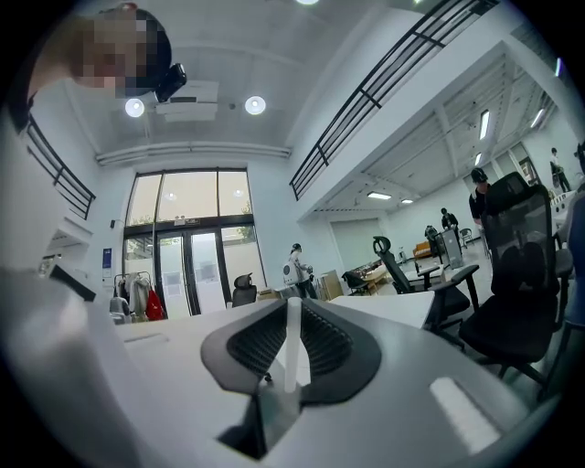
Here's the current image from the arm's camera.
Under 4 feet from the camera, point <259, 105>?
Nope
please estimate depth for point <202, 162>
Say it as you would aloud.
Eleven feet
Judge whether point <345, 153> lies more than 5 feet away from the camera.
Yep
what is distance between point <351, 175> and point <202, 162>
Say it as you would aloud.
Thirteen feet
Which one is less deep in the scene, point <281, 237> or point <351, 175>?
Point <351, 175>
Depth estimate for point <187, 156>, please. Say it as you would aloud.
Ten feet
